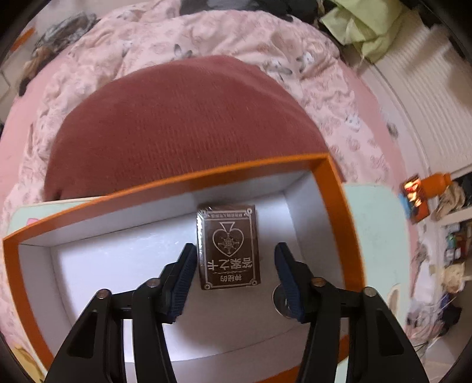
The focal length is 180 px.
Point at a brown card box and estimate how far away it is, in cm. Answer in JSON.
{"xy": [227, 230], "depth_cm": 11.9}
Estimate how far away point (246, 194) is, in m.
0.125
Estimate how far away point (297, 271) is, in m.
0.084
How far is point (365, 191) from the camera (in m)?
0.172
